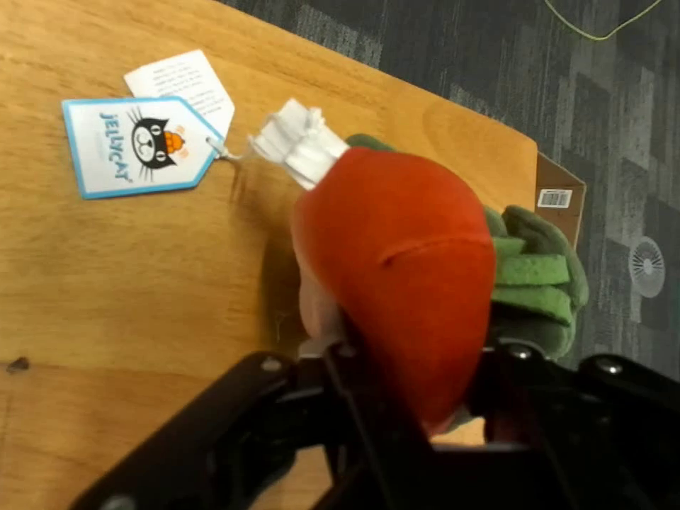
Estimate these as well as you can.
Q: Reading the picture like a line of English text, which of the white tag at (142, 153) or the round red-orange plush toy at (394, 245) would you reach last?
A: the round red-orange plush toy
Q: Would it be a mistake to describe the round red-orange plush toy at (394, 245) as being to the left of the white tag at (142, 153) in this photo?
A: yes
